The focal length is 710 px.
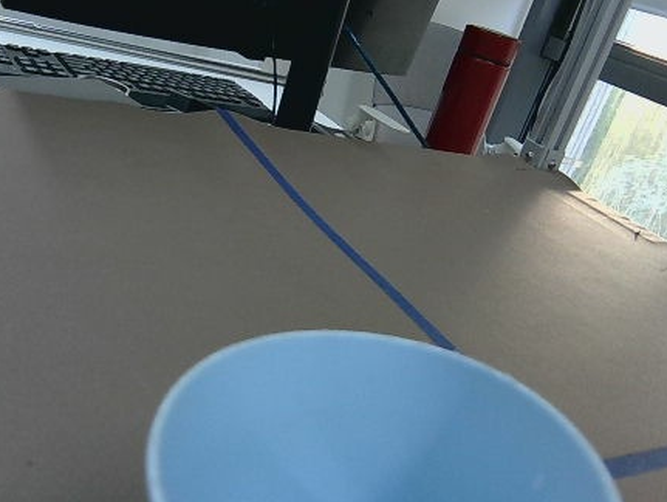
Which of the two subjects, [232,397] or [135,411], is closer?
[232,397]

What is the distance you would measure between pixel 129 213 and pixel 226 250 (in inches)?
2.29

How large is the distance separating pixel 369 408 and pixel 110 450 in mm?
89

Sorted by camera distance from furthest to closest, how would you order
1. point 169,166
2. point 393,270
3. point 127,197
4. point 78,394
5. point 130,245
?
1. point 169,166
2. point 393,270
3. point 127,197
4. point 130,245
5. point 78,394

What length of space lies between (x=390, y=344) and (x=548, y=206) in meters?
0.514

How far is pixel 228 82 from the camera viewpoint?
1076mm

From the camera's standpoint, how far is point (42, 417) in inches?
9.13

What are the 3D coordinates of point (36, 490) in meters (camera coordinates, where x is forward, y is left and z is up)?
(0.206, 0.086, -0.070)

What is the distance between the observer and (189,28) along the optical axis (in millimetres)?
682

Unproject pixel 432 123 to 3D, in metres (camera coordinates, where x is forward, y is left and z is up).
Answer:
(0.849, -0.117, 0.152)

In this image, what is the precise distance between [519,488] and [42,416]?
0.149m

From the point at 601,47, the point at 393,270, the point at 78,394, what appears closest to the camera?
the point at 78,394

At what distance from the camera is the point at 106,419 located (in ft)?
0.792

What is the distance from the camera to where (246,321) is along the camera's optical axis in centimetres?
32.6

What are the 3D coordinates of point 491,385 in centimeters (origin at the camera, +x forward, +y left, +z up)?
(19.5, -4.1, -3.5)

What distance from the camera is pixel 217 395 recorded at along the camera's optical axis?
0.181m

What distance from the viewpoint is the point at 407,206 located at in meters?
0.548

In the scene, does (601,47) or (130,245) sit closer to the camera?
(130,245)

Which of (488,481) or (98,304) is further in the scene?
(98,304)

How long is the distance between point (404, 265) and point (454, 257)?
0.055 m

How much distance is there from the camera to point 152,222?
0.384 meters

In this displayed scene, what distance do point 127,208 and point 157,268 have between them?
65mm

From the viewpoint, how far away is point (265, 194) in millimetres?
477
